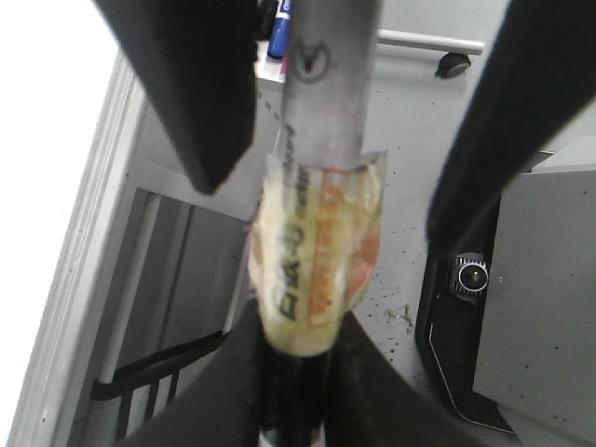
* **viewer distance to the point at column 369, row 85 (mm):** 77
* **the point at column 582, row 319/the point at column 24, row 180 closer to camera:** point at column 24, row 180
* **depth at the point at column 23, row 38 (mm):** 200
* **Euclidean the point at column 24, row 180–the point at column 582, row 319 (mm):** 567
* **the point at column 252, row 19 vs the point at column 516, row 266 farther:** point at column 516, row 266
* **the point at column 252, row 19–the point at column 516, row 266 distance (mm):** 701
